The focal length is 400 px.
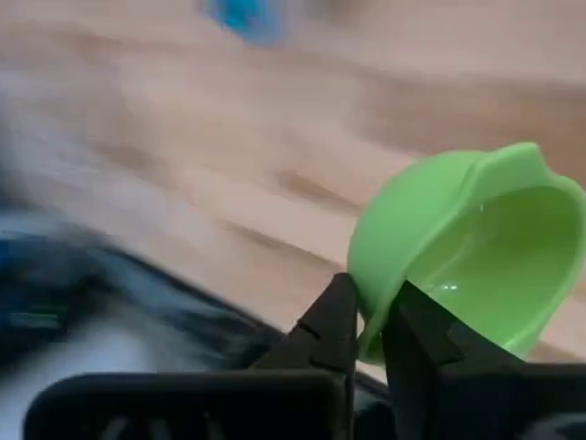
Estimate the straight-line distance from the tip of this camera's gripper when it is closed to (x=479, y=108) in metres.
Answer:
0.120

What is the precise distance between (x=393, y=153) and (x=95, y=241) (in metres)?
0.405

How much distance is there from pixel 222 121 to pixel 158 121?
73 millimetres

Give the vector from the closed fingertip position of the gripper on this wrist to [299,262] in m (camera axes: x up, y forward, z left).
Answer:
(-0.012, 0.187, 0.014)

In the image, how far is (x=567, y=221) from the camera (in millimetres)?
110

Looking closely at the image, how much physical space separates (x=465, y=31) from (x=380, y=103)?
0.053 meters

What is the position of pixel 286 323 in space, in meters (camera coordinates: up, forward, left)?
(-0.087, 0.336, 0.005)

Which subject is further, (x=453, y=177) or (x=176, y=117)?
(x=176, y=117)

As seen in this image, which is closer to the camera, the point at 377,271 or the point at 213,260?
the point at 377,271

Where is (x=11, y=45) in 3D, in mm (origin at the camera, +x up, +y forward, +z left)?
(170, 410, 273)

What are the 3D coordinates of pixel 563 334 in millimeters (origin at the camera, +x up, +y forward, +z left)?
(-60, 197, -143)

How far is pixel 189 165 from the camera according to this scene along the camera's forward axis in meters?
0.324

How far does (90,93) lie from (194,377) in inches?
15.28

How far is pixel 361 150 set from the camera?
0.225 metres

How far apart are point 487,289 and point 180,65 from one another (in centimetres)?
24.9

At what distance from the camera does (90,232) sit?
0.490m

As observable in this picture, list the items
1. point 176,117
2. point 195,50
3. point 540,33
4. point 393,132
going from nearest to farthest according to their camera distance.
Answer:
1. point 540,33
2. point 393,132
3. point 195,50
4. point 176,117

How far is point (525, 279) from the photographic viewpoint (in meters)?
0.123

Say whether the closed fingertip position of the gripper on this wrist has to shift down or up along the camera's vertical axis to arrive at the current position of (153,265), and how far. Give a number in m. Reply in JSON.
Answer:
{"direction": "down", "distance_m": 0.029}

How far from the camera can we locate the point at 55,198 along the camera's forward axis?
0.505 metres

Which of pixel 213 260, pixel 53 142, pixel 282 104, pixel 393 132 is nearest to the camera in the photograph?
pixel 393 132

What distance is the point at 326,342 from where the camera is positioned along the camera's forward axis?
6.6 cm

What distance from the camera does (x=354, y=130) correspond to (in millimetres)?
222

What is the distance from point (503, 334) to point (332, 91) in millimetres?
154

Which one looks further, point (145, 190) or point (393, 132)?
point (145, 190)

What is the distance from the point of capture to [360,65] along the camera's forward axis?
0.204m

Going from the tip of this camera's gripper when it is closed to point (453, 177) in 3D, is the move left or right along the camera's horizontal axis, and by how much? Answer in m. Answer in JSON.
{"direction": "right", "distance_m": 0.017}
